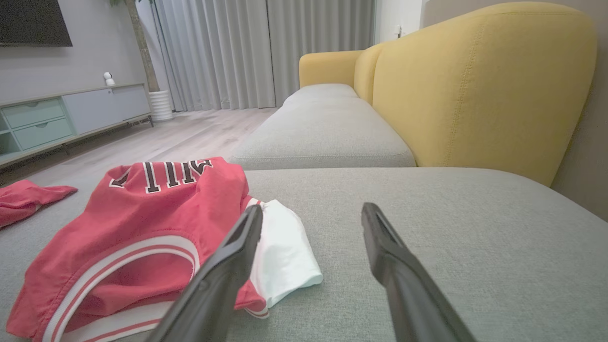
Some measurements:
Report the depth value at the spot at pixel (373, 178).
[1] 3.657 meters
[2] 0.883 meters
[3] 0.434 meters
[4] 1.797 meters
3
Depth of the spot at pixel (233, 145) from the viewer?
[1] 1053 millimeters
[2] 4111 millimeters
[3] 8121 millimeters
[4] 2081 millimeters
4
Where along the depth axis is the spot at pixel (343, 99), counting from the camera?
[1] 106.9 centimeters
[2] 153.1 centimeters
2
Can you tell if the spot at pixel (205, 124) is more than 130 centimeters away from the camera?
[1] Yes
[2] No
1
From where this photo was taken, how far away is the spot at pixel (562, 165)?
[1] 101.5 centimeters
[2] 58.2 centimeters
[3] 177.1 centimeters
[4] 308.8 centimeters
2
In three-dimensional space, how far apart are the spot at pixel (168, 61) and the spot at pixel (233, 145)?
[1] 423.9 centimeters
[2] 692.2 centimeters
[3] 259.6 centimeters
3
